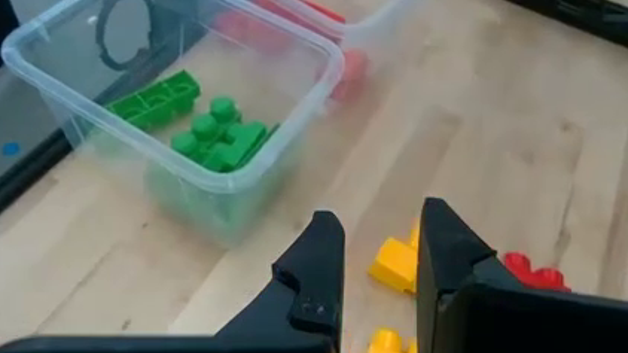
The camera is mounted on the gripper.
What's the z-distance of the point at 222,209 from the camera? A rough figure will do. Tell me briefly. About 15 inches from the camera.
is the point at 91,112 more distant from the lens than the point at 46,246 Nope
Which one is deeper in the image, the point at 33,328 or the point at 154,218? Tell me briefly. The point at 154,218, by depth.
